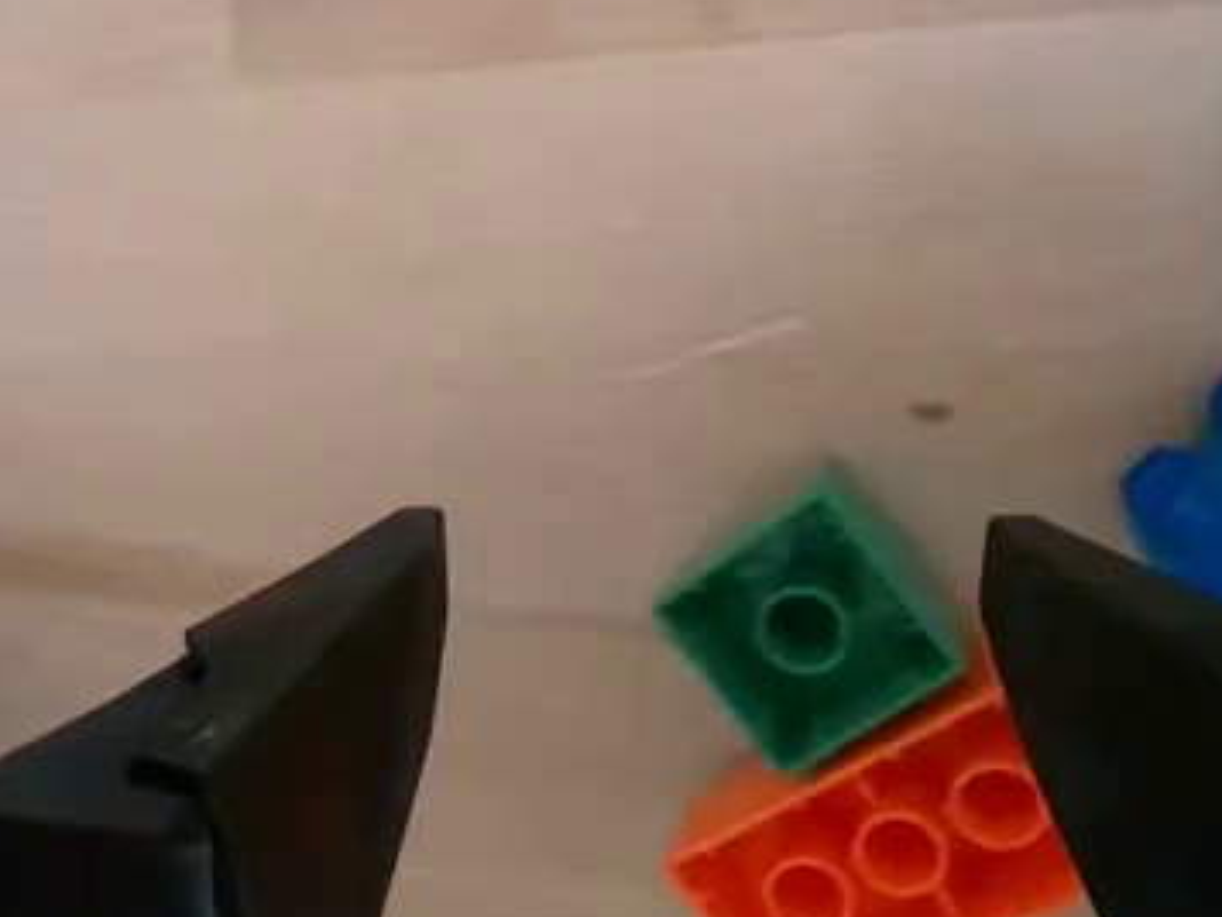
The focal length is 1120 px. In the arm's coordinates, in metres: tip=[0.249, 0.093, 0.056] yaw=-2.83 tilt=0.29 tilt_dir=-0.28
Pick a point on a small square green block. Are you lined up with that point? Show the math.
Small square green block: at (801, 626)
Where the gripper would land: (780, 421)
Offset right in the picture ~ 0.005 m
Offset up in the picture ~ -0.026 m
Picture right, in the arm's axes = (cos(yaw), sin(yaw)) = (cos(-2.83), sin(-2.83)) = (-0.952, -0.307)
Picture up, in the arm's axes = (-sin(yaw), cos(yaw)) = (0.307, -0.952)
Move = offset right * picture right + offset up * picture up = 0.005 * (-0.952, -0.307) + (-0.026) * (0.307, -0.952) = (-0.013, 0.023) m
Goal = tip + move = (0.249, 0.093) + (-0.013, 0.023) = (0.236, 0.116) m
Length of the move = sqrt((-0.013)**2 + 0.023**2) = 0.026 m
Lined up (within 0.02 m)? 0.026 >= 0.02, so no
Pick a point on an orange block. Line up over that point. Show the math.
Orange block: at (873, 836)
Where the gripper would land: (780, 421)
Offset right in the picture ~ 0.017 m
Offset up in the picture ~ -0.056 m
Picture right, in the arm's axes = (cos(yaw), sin(yaw)) = (cos(-2.83), sin(-2.83)) = (-0.952, -0.307)
Picture up, in the arm's axes = (-sin(yaw), cos(yaw)) = (0.307, -0.952)
Move = offset right * picture right + offset up * picture up = 0.017 * (-0.952, -0.307) + (-0.056) * (0.307, -0.952) = (-0.033, 0.048) m
Goal = tip + move = (0.249, 0.093) + (-0.033, 0.048) = (0.216, 0.141) m
Length of the move = sqrt((-0.033)**2 + 0.048**2) = 0.058 m
Lined up already (within 0.02 m)? 0.058 >= 0.02, so no
